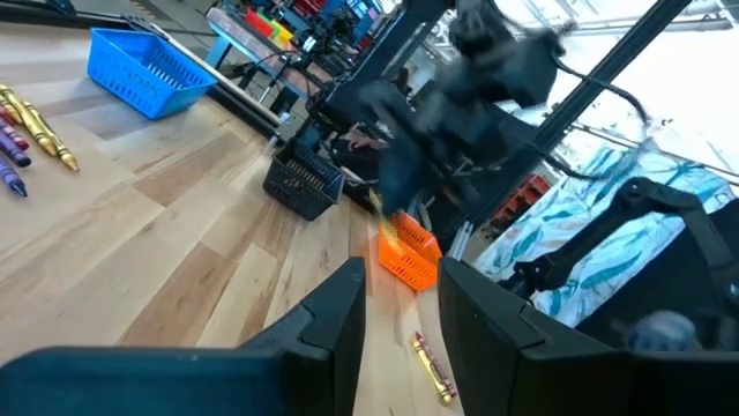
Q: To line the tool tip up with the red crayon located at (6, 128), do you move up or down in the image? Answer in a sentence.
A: Shift up, then it points at the red crayon located at (6, 128).
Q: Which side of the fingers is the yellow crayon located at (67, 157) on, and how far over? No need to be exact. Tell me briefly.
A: About 278 millimeters left, I think.
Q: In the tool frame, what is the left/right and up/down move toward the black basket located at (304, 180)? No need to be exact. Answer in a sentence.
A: The in-plane displacement from the gripper axis to the black basket located at (304, 180) amounts to 108 millimeters left and 84 millimeters down.
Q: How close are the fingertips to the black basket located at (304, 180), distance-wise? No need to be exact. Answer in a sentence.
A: I estimate 434 millimeters.
